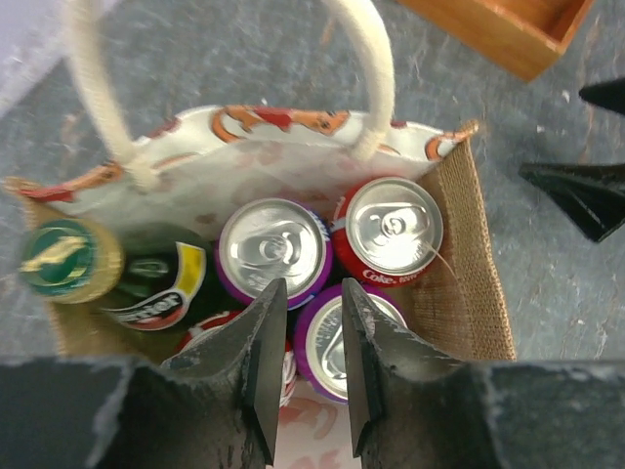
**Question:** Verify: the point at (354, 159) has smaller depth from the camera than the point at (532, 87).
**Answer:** Yes

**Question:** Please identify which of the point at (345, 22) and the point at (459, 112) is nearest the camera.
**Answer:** The point at (345, 22)

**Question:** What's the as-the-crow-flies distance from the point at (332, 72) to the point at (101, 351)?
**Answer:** 28.7 cm

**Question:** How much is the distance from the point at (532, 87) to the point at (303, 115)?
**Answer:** 29.6 cm

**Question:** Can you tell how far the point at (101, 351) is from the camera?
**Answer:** 17.6 cm

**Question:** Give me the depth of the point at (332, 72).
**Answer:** 34.6 cm

